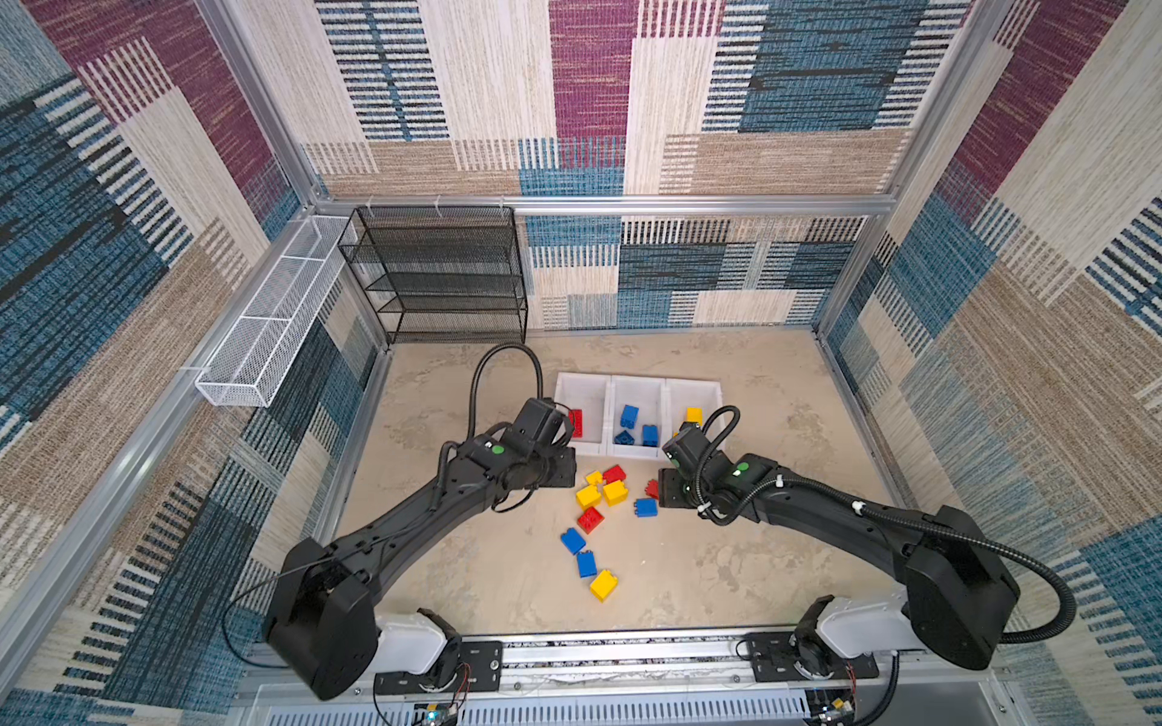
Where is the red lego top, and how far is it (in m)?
(615, 474), 0.952 m
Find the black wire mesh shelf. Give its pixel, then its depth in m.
(426, 274), 1.113 m
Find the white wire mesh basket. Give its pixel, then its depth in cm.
(250, 368), 71.2 cm
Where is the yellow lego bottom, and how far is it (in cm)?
(604, 584), 81.0 cm
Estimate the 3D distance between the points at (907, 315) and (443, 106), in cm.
98.8
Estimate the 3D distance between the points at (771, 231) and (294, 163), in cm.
99.3
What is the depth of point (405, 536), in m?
0.468
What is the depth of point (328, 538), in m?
0.939
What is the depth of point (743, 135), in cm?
87.4
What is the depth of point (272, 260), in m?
0.809
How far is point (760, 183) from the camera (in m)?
0.950
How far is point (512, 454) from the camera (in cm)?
59.2
